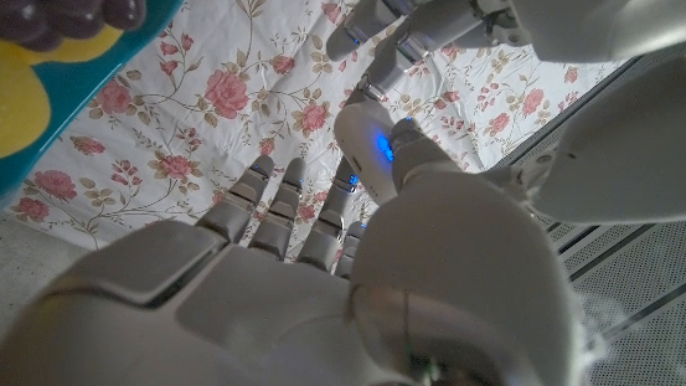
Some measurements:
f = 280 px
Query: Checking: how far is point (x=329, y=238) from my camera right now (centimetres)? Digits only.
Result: 13.4
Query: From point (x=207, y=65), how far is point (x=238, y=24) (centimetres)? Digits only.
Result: 8.9
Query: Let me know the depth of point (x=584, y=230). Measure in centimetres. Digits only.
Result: 123.9
